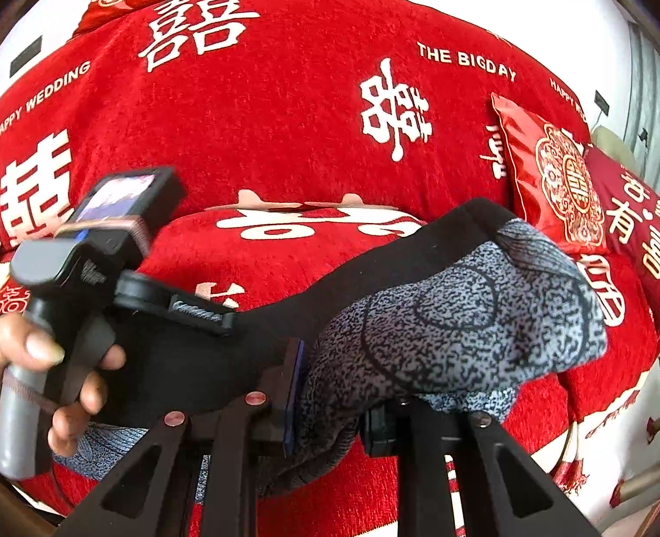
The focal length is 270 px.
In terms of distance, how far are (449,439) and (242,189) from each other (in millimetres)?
491

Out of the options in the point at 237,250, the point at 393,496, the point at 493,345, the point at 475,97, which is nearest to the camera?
the point at 493,345

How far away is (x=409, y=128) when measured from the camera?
0.48 m

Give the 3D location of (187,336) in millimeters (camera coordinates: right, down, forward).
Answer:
(-101, 47, 168)

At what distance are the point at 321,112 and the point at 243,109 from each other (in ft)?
0.46

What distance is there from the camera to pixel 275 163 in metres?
0.45

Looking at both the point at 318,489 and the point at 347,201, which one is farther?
the point at 347,201

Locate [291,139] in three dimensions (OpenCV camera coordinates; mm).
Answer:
(-68, -230, 437)

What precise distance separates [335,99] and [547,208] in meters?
0.51

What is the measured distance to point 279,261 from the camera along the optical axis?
36.6 centimetres

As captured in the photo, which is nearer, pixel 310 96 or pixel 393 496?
pixel 393 496

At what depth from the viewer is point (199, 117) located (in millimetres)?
384

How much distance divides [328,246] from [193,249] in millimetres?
215

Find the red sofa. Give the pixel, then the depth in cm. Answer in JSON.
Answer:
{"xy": [289, 112], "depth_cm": 41.7}

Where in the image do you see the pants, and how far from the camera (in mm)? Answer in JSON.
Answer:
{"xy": [464, 314], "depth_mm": 80}

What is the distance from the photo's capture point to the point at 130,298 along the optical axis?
11.5 centimetres

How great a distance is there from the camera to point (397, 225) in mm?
494

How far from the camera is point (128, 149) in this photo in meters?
0.37

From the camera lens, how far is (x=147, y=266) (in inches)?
13.52
